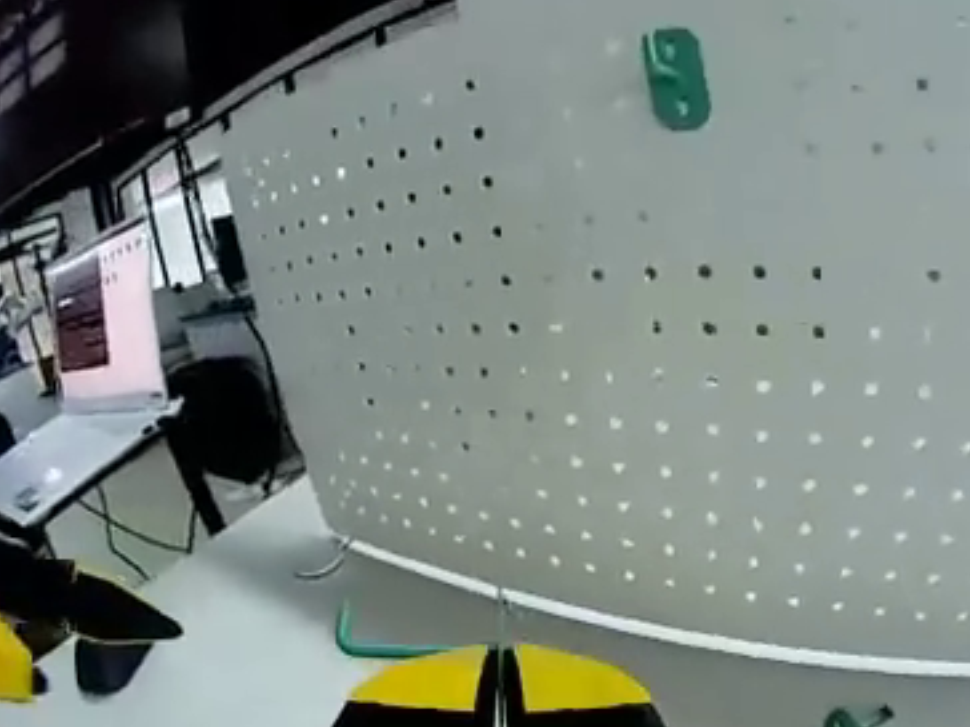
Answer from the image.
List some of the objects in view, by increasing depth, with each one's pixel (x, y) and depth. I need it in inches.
green plastic part: [672, 57]; 7.7 in
black chair: [227, 424]; 98.0 in
black monitor: [230, 262]; 104.6 in

